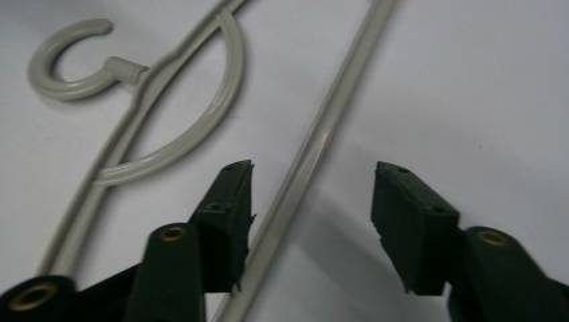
**Question:** Give me the range from the camera to the spot at (542, 137).
Options: 88 millimeters | 206 millimeters | 58 millimeters | 135 millimeters
**Answer:** 135 millimeters

**Question:** Estimate the camera's range to the spot at (204, 47).
Options: 283 millimeters | 107 millimeters | 174 millimeters
**Answer:** 174 millimeters

**Question:** Please report the distance between the lens and the spot at (529, 128).
Options: 137 millimeters | 70 millimeters
**Answer:** 137 millimeters

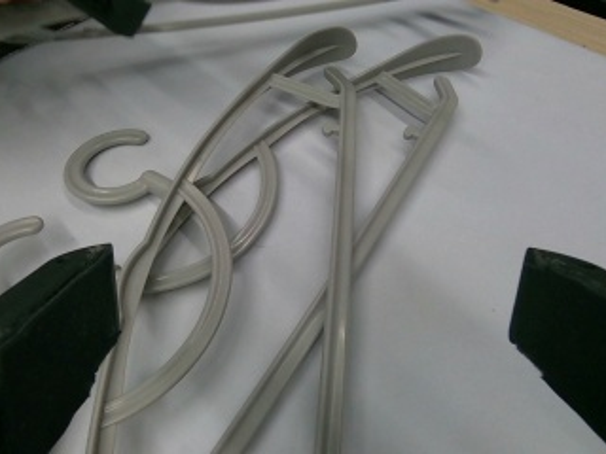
**Question:** Give me the range from the camera to the spot at (44, 199).
Options: 831 millimeters | 234 millimeters | 441 millimeters
**Answer:** 234 millimeters

**Question:** Estimate the camera's range to the spot at (188, 65).
Options: 1447 millimeters | 144 millimeters | 670 millimeters | 311 millimeters
**Answer:** 311 millimeters

**Question:** Please report the distance between the lens and the spot at (42, 347).
Options: 60 millimeters | 83 millimeters
**Answer:** 60 millimeters

